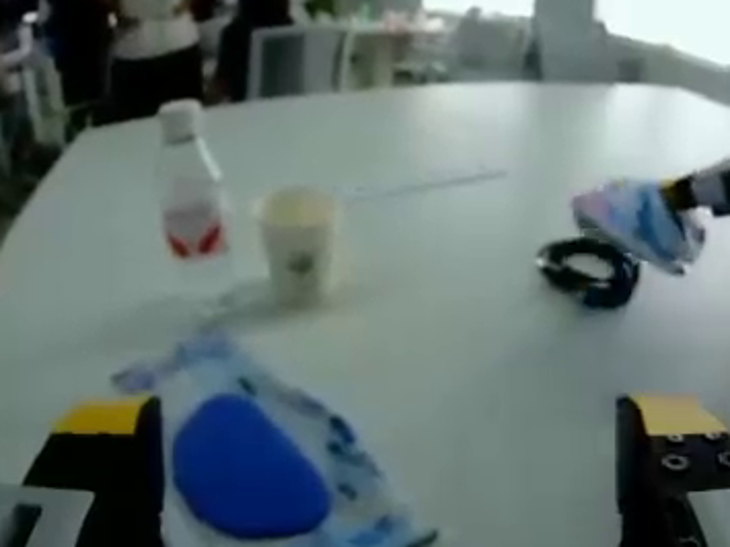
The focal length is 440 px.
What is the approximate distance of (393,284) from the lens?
0.393 m

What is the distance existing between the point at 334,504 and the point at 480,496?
0.269 feet

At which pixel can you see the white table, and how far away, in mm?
(471, 352), 321 mm

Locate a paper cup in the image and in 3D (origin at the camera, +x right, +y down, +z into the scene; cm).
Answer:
[299, 241], at (-5.0, -2.4, 33.0)

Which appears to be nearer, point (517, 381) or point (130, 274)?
point (517, 381)

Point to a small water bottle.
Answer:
(190, 181)

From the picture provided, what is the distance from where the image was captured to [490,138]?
733 millimetres

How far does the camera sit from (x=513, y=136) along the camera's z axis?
0.752 meters

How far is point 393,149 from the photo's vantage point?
26.93 inches

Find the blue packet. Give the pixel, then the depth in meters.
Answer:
(634,223), 0.256 meters

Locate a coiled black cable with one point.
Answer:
(591, 272)

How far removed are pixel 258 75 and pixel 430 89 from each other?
2.155 ft

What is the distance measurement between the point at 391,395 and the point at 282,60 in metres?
1.431

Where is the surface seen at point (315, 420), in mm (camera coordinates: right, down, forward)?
(-31, 93, 264)

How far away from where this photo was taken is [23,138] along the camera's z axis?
2391mm

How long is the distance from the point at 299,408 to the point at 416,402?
7.7 centimetres

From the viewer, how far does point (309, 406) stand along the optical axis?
0.270 m

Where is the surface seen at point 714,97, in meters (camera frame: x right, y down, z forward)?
(1.883, -0.876, 1.644)

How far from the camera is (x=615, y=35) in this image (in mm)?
2096

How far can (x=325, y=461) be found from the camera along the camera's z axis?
23.9 cm

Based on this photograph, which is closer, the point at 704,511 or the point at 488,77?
the point at 704,511

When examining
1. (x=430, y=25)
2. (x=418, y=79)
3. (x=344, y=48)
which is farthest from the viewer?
(x=430, y=25)
